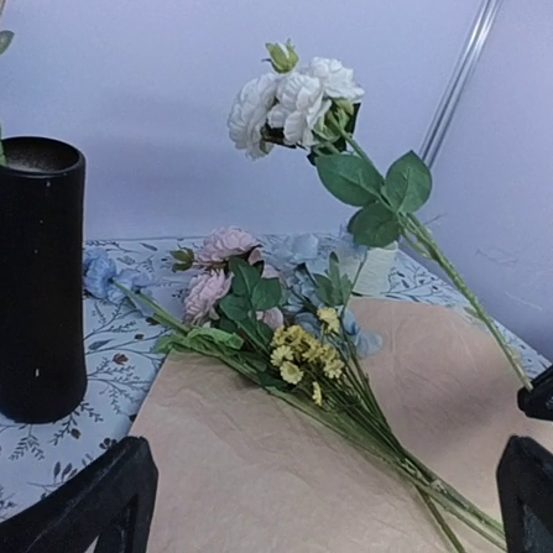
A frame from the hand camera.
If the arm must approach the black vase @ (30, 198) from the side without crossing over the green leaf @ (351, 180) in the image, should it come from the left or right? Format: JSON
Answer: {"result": "left"}
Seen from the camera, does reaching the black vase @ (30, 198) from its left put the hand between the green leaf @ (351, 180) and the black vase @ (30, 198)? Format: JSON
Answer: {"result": "no"}
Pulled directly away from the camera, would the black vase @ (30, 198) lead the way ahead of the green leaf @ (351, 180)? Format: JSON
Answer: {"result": "no"}
